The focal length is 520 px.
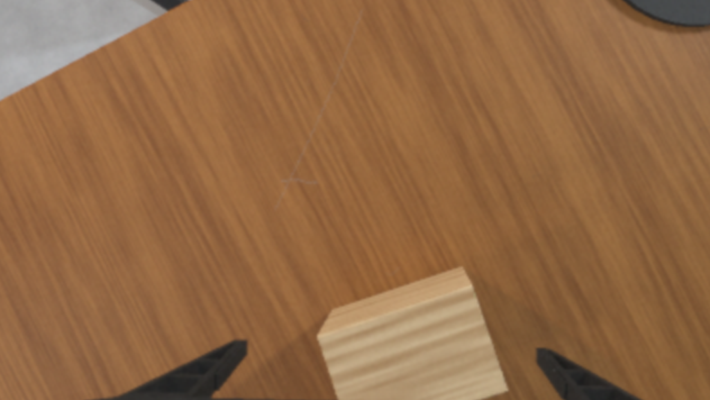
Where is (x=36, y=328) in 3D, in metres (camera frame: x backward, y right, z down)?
(-0.252, -0.143, 0.058)

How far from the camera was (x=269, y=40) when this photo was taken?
23.3 centimetres

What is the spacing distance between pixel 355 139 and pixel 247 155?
4.9cm

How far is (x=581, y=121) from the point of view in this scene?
219 mm

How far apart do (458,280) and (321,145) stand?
8.4 cm

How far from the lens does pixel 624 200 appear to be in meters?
0.219

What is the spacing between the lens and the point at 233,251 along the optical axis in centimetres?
24.0

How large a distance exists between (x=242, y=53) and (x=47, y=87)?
0.297ft

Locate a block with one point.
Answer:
(413, 346)

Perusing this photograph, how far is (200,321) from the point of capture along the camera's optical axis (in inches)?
9.58

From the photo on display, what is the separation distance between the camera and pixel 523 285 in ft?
0.742

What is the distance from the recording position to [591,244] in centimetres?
22.2

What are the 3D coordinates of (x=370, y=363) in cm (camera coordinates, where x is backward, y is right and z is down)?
(-19.6, 0.6, 6.0)

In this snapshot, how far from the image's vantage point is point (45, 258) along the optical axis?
0.250m
